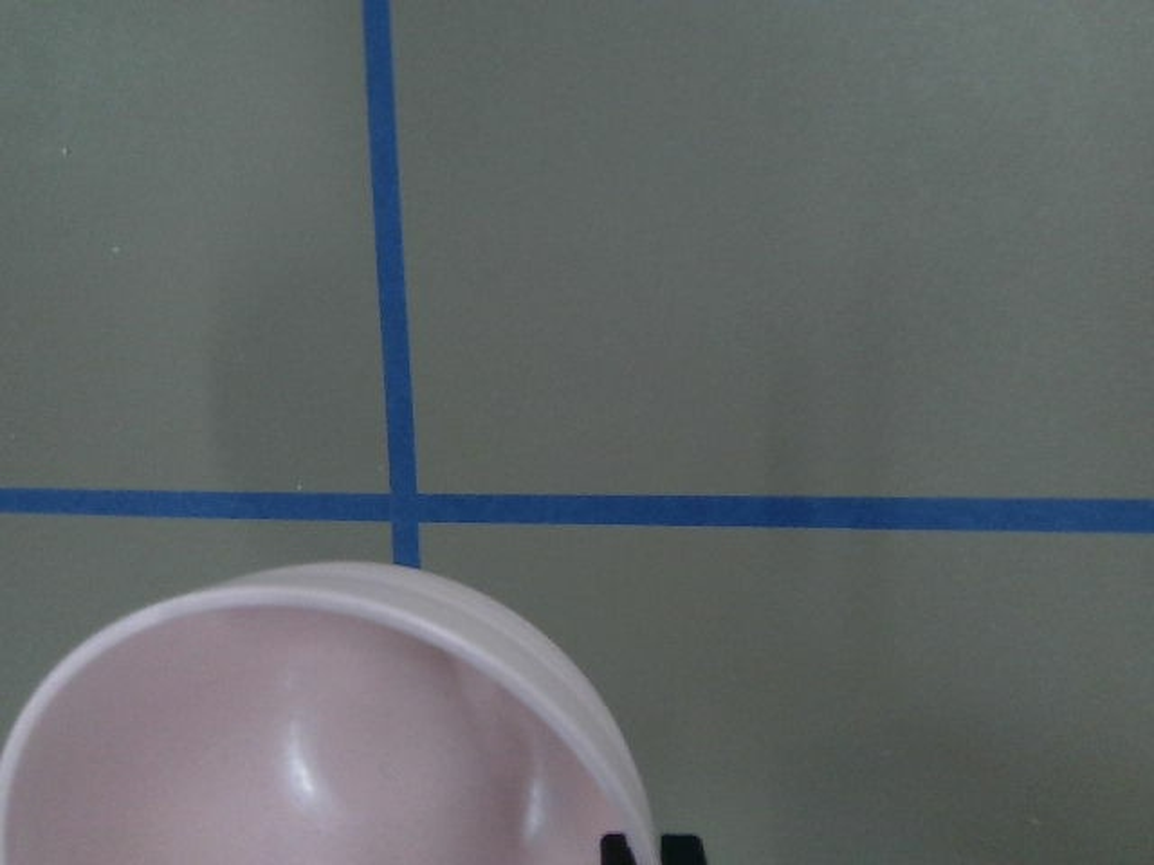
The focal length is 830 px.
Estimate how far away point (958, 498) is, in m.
0.25
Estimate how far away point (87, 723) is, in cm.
17.4
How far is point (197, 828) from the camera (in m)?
0.19
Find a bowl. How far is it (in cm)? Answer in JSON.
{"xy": [289, 759], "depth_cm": 19.7}
